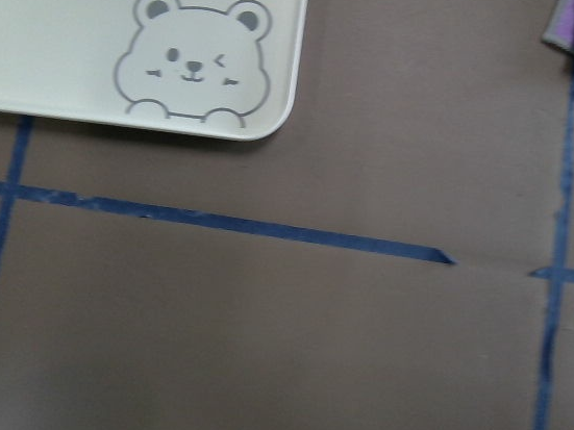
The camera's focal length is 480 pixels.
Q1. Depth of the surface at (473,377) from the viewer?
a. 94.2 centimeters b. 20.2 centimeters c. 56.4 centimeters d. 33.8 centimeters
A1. d

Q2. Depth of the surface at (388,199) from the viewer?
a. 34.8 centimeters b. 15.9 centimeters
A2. a

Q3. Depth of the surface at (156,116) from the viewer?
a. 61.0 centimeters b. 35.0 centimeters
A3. b

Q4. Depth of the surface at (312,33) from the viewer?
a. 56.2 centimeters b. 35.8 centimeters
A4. b

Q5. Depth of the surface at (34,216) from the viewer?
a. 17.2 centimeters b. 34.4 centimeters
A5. b

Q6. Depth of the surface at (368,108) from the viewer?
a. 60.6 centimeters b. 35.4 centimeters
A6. b

